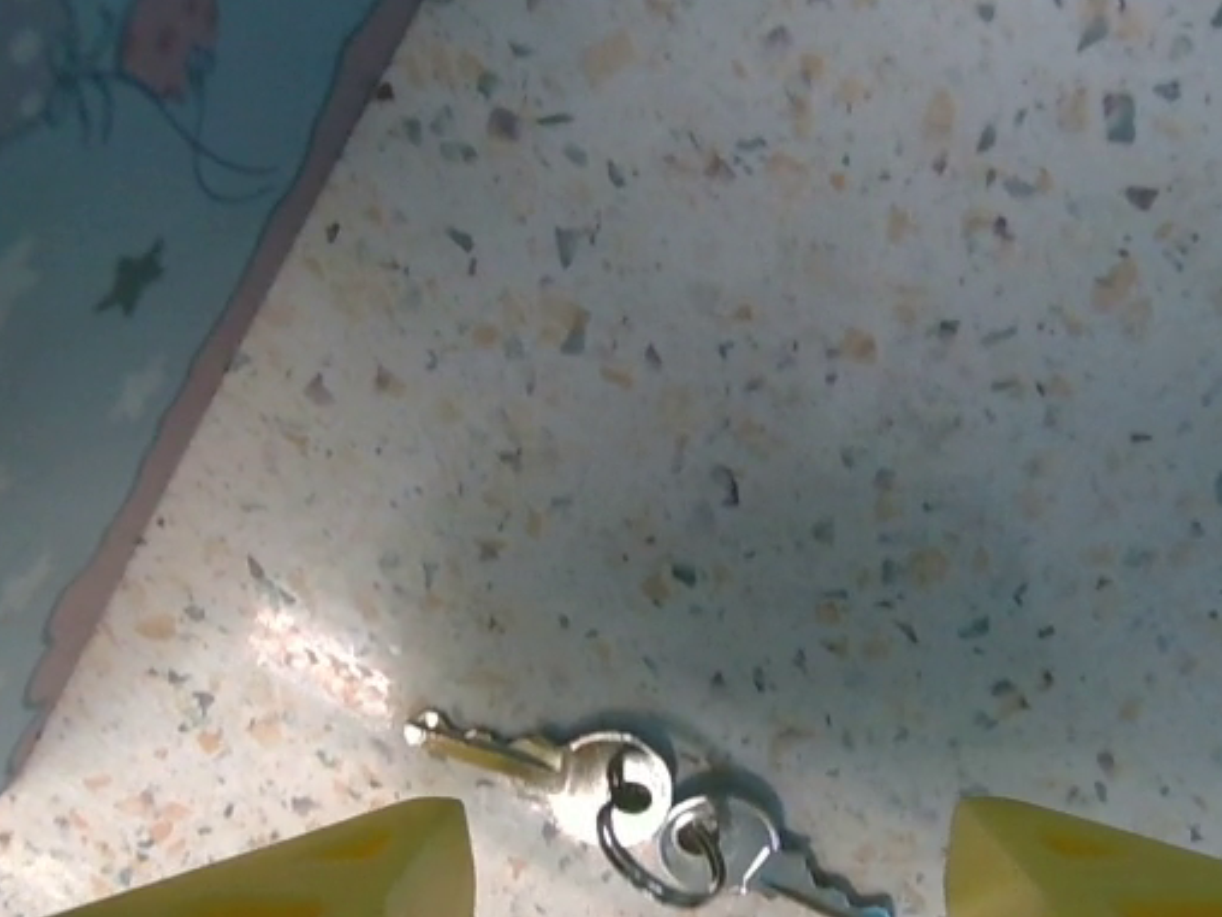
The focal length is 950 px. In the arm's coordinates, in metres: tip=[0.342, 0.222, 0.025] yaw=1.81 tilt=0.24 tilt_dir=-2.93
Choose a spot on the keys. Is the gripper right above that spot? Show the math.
Keys: at (636, 805)
Going straight down, the gripper lands at: (706, 771)
Gap right in the image ≈ -0.008 m
Gap up in the image ≈ -0.004 m
Image right, in the arm's axes = (cos(yaw), sin(yaw)) = (cos(1.81), sin(1.81)) = (-0.237, 0.972)
Image up, in the arm's axes = (-sin(yaw), cos(yaw)) = (-0.972, -0.237)
Move = gap right × image right + gap up × image up = -0.008 × (-0.237, 0.972) + (-0.004) × (-0.972, -0.237) = (0.006, -0.007) m
Target = tip + move = (0.342, 0.222) + (0.006, -0.007) = (0.348, 0.215) m
Length of the move = √(0.006² + (-0.007)²) = 0.009 m
Lined up (within 0.02 m)? 0.009 < 0.02, so yes
